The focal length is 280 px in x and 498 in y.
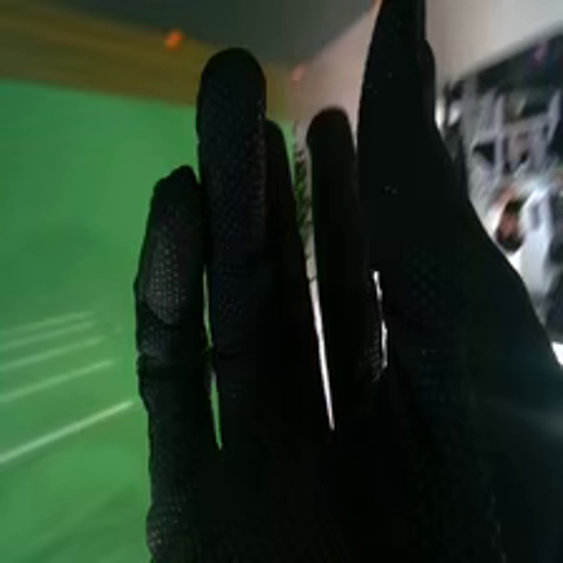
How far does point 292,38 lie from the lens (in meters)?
0.30

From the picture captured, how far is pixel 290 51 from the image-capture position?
1.043ft

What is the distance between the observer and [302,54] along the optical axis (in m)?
0.32

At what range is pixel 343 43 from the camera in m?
0.32

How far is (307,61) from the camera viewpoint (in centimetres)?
34.0

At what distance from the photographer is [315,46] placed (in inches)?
12.41

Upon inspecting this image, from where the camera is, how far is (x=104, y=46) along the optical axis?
276 millimetres

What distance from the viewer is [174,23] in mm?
260
